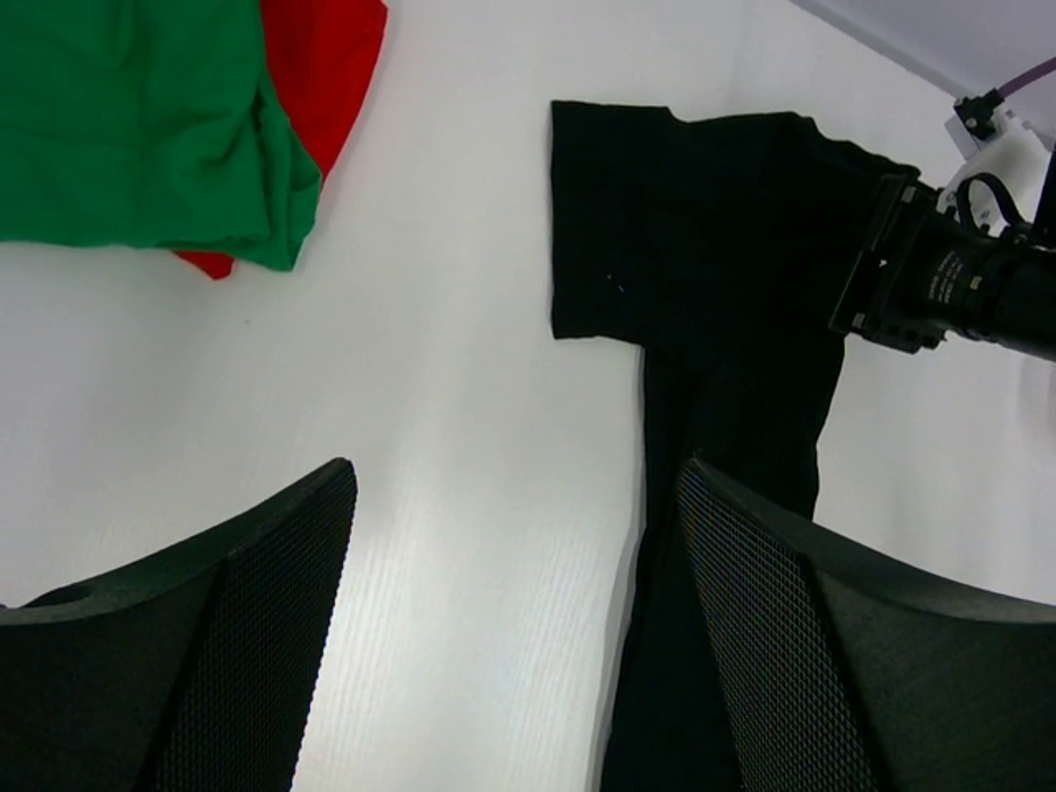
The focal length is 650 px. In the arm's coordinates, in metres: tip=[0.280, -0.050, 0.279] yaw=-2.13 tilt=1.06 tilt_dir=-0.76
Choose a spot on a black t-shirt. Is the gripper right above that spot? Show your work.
Black t-shirt: pixel (710, 235)
Where the gripper would land: (378, 489)
Gap right in the picture: about 0.232 m
Gap up in the picture: about 0.185 m
Picture right, in the arm's axes = (cos(yaw), sin(yaw)) = (cos(-2.13), sin(-2.13)) = (-0.531, -0.848)
Picture up, in the arm's axes = (-sin(yaw), cos(yaw)) = (0.848, -0.531)
Move = gap right * picture right + gap up * picture up = 0.232 * (-0.531, -0.848) + 0.185 * (0.848, -0.531) = (0.034, -0.295) m
Target = tip + move = (0.280, -0.050) + (0.034, -0.295) = (0.314, -0.345) m
Distance to move = sqrt(0.034^2 + (-0.295)^2) = 0.297 m
Lined up (within 0.02 m)? 0.297 >= 0.02, so no
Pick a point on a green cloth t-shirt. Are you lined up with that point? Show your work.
Green cloth t-shirt: pixel (149, 136)
Where the gripper would land: (378, 489)
Gap right in the picture: about -0.128 m
Gap up in the picture: about 0.180 m
Picture right, in the arm's axes = (cos(yaw), sin(yaw)) = (cos(-2.13), sin(-2.13)) = (-0.531, -0.848)
Picture up, in the arm's axes = (-sin(yaw), cos(yaw)) = (0.848, -0.531)
Move = gap right * picture right + gap up * picture up = -0.128 * (-0.531, -0.848) + 0.180 * (0.848, -0.531) = (0.221, 0.013) m
Target = tip + move = (0.280, -0.050) + (0.221, 0.013) = (0.501, -0.037) m
Distance to move = sqrt(0.221^2 + 0.013^2) = 0.221 m
Lined up (within 0.02 m)? 0.221 >= 0.02, so no
